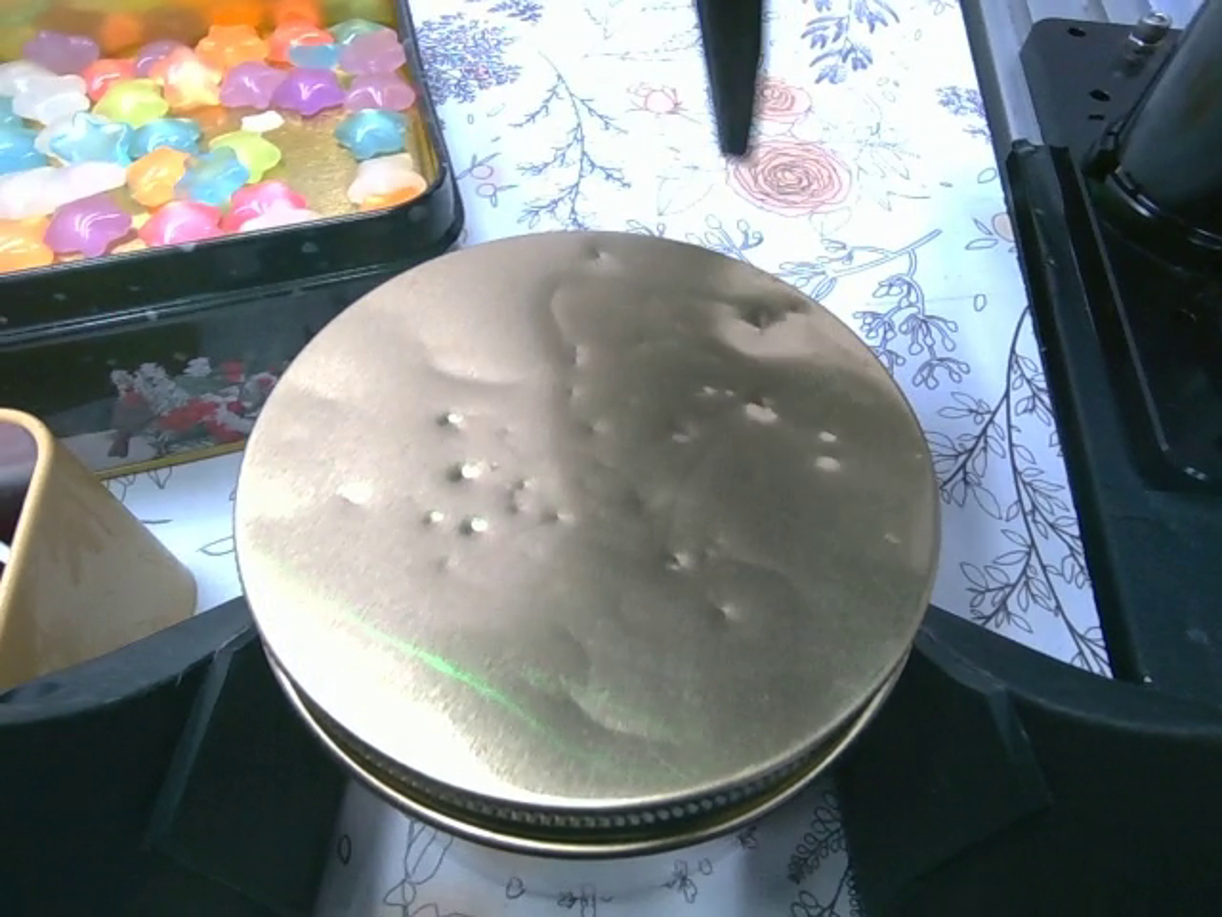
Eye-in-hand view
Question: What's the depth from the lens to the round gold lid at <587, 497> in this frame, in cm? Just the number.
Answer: 8.4

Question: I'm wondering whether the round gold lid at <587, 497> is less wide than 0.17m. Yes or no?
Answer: Yes

